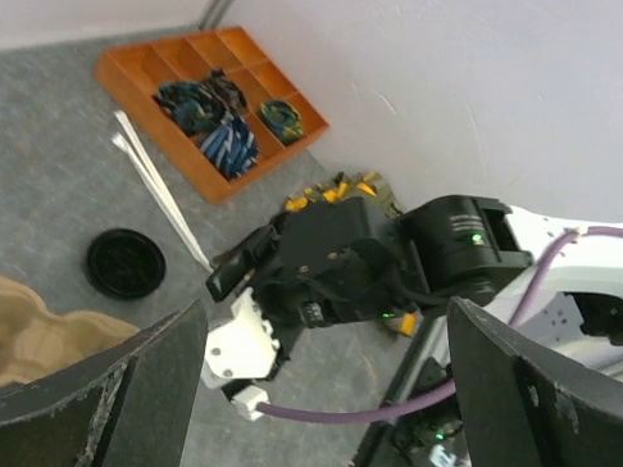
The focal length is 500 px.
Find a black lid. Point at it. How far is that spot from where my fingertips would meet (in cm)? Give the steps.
Where the fingertips would meet: at (324, 309), depth: about 14.9 cm
Black lid: at (124, 267), depth: about 59.0 cm
Forward = object depth - fingertip depth = 59.0 - 14.9 = 44.1 cm
Right of the fingertips: about -24.0 cm
Down from the fingertips: about 0.6 cm
Total distance = sqrt(forward^2 + right^2 + down^2) = sqrt(44.1^2 + (-24.0)^2 + 0.6^2) = 50.2 cm
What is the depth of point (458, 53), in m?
0.836
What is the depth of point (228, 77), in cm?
85.3
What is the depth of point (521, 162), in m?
0.870
